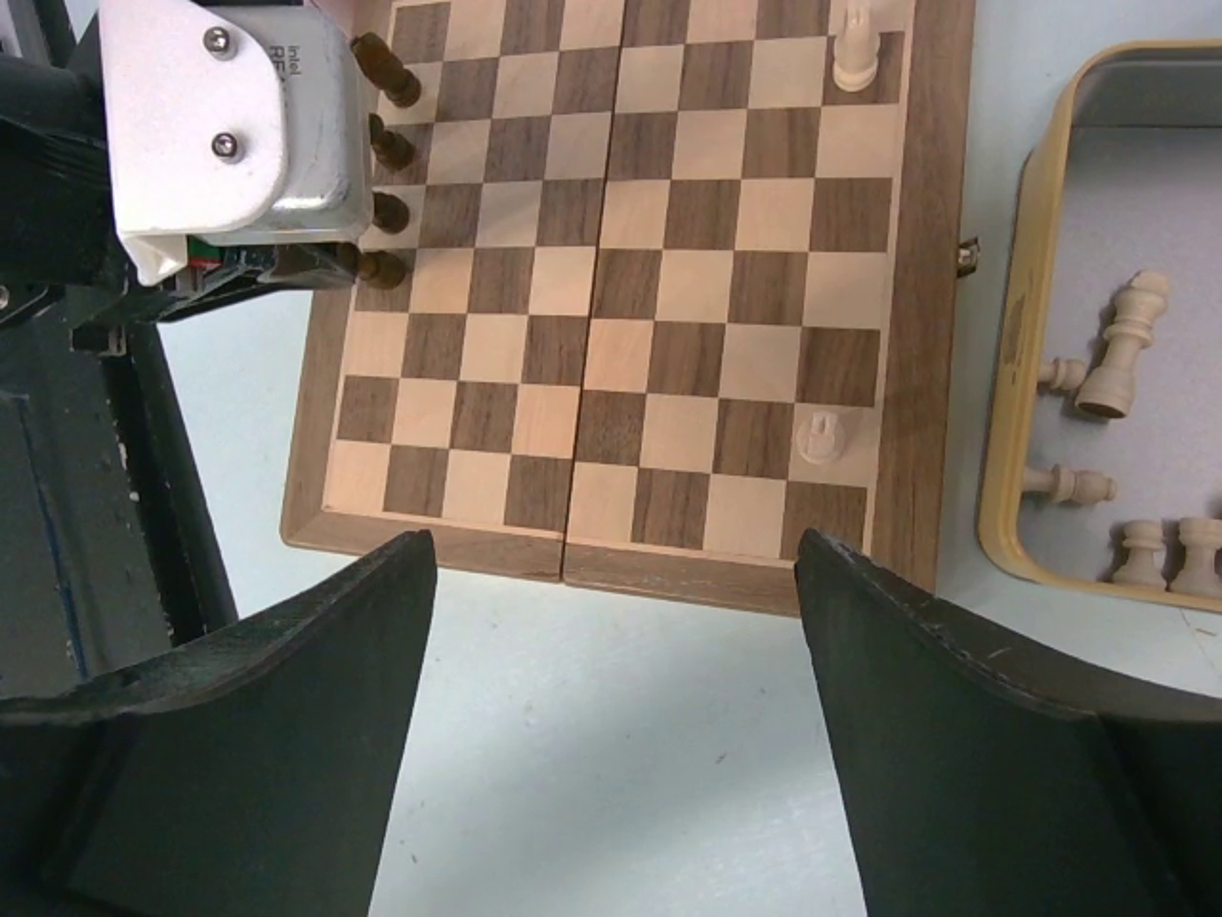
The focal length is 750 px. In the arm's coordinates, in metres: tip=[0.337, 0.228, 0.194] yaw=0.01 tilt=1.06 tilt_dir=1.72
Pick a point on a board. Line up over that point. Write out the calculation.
Board: pixel (659, 243)
Going straight down, the gripper lands at: (708, 561)
Gap right in the picture ≈ -0.017 m
Gap up in the picture ≈ 0.131 m
Picture right, in the arm's axes = (cos(yaw), sin(yaw)) = (cos(0.01), sin(0.01)) = (1.000, 0.010)
Picture up, in the arm's axes = (-sin(yaw), cos(yaw)) = (-0.010, 1.000)
Move = gap right × picture right + gap up × picture up = -0.017 × (1.000, 0.010) + 0.131 × (-0.010, 1.000) = (-0.018, 0.131) m
Goal = tip + move = (0.337, 0.228) + (-0.018, 0.131) = (0.319, 0.359) m
Distance to move = √((-0.018)² + 0.131²) = 0.132 m
Lined up already (within 0.02 m)? 0.132 ≥ 0.02, so no
